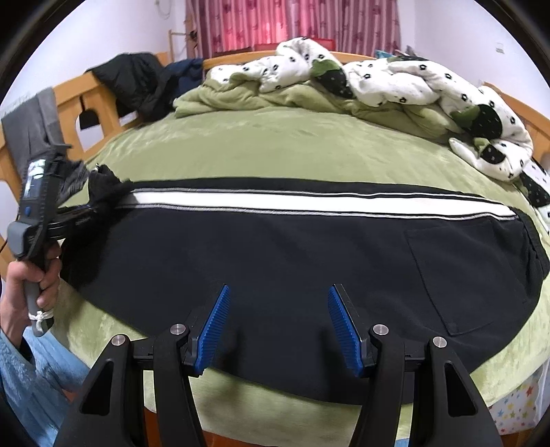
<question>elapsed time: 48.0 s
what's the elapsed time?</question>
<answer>The elapsed time is 48.0 s.</answer>
<question>Distance of the surface at (232, 172) from the lens, in centimetres? Number only.</question>
<answer>36.8</answer>
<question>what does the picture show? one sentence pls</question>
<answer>A bed with a dark garment with a white stripe spread out on it, bunched bedding at the far end, and gripper jaws in the foreground.</answer>
<question>Between the rumpled white-and-green quilt at (395, 82) and the green bedspread at (292, 147), how far is it, in centimetres? Number only.</question>
<answer>42.8</answer>
<question>Estimate the depth separation of the green bedspread at (292, 147) relative to the surface at (355, 203). In centimetres, please. Number only.</question>
<answer>16.4</answer>
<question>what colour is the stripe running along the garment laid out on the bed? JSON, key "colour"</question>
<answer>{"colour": "white"}</answer>
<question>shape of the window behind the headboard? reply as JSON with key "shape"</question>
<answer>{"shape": "rectangular"}</answer>
